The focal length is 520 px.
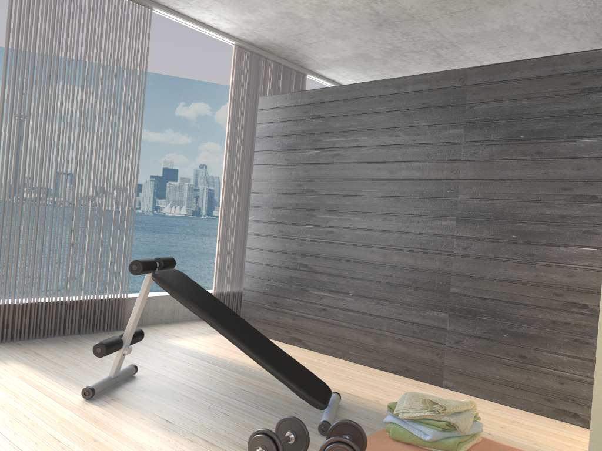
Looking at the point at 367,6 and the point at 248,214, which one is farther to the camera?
the point at 248,214

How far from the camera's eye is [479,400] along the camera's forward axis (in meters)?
3.25

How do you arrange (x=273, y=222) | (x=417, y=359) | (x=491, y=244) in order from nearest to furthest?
1. (x=491, y=244)
2. (x=417, y=359)
3. (x=273, y=222)

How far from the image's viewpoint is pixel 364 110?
13.1 ft

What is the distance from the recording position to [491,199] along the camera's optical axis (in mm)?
3327

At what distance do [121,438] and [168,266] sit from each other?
1.01 m

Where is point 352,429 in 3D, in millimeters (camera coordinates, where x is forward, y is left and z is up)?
(2221, -219, -870)

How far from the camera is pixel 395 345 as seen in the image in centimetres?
371

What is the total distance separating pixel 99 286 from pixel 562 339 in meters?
3.35

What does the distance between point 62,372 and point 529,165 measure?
3.09 meters

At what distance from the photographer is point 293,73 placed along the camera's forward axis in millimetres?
5779

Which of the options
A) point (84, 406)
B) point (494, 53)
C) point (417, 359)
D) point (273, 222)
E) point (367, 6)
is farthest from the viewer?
point (494, 53)

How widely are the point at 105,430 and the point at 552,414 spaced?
2.44m

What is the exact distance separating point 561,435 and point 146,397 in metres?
2.22

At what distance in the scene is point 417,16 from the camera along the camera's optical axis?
13.8 ft

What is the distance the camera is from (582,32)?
426cm

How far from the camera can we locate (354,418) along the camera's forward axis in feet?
9.07

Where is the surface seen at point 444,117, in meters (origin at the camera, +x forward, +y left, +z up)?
(3.57, -0.98, 0.74)

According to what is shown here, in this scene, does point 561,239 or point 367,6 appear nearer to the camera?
point 561,239

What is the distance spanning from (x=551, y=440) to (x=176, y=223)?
31.8 m

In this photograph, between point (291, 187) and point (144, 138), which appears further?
point (144, 138)

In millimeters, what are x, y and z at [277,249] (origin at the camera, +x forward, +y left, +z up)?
(4507, 201, -211)

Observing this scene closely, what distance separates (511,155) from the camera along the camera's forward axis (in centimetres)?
326
